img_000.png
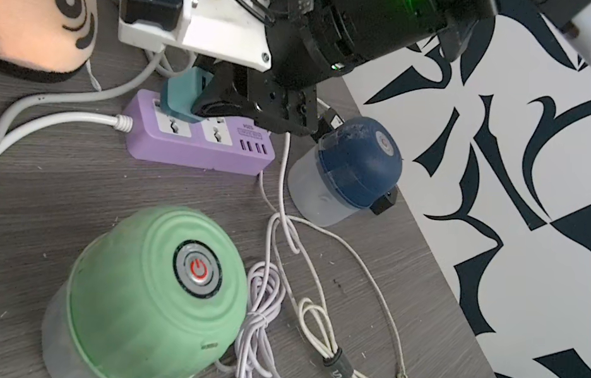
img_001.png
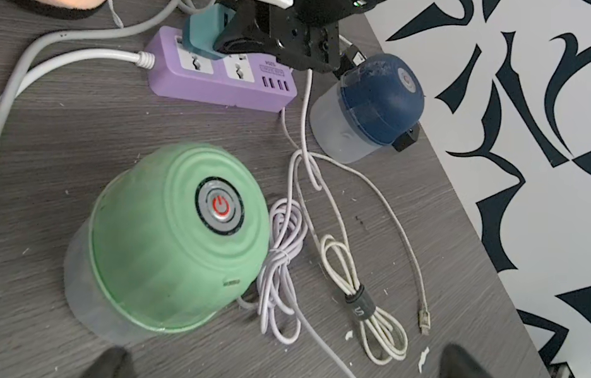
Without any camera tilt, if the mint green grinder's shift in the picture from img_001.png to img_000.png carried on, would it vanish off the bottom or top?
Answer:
bottom
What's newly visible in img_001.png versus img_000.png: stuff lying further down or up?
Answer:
down
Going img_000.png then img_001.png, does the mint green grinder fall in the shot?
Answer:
no
